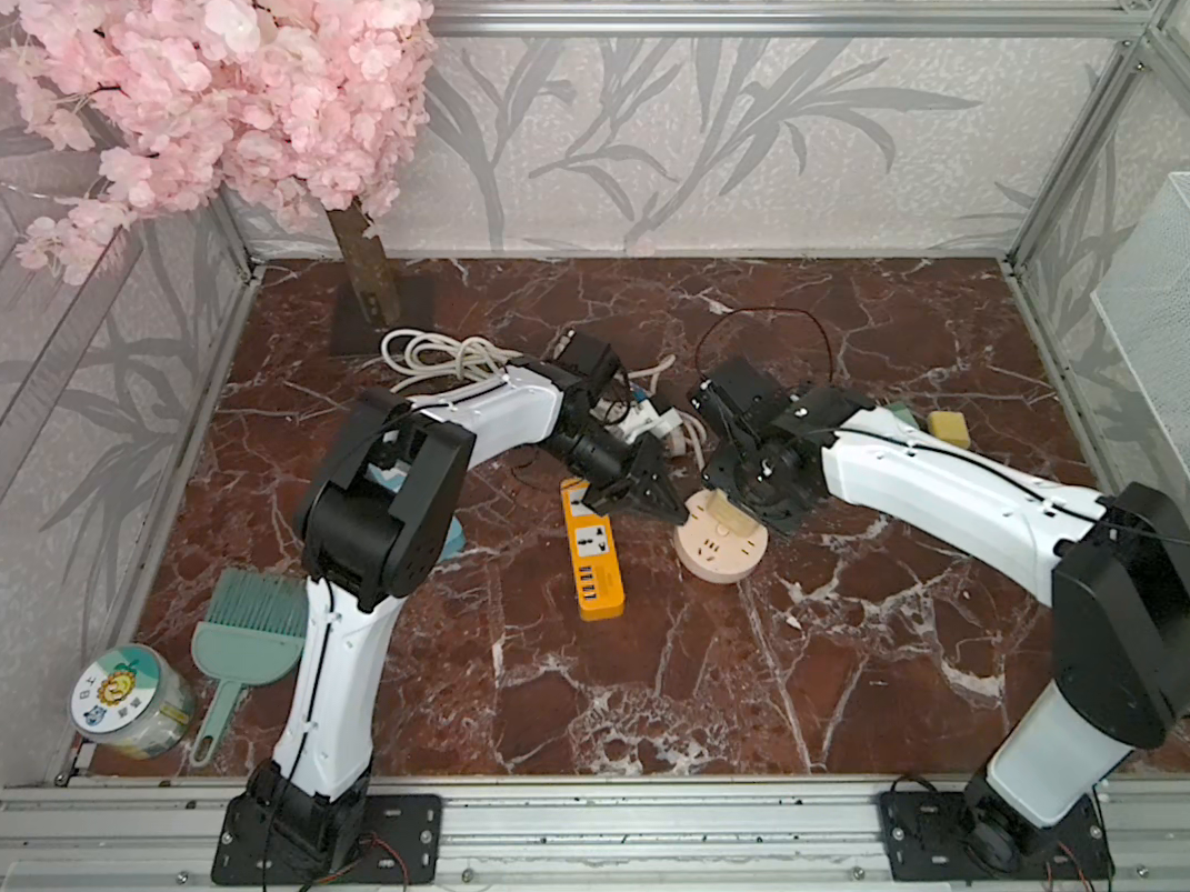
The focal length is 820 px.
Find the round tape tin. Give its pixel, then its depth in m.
(135, 701), 0.753 m
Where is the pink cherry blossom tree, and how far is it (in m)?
(255, 34), 0.592 m
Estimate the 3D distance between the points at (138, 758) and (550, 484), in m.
0.490
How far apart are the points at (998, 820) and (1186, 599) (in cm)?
29.7
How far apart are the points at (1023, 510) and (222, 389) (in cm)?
96.8
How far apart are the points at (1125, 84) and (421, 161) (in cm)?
90.9
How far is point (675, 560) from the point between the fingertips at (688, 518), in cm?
6.6
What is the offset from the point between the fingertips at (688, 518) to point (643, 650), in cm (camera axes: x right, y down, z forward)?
-5.0, 13.5, -2.4
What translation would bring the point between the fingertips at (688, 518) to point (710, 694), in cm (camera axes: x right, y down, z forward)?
1.7, 16.8, -5.4
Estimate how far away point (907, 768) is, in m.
0.794
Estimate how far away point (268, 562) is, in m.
0.931
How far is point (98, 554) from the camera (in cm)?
92.8
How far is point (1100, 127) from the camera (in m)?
1.059
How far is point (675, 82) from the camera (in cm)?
105.7
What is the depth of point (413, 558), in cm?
56.6
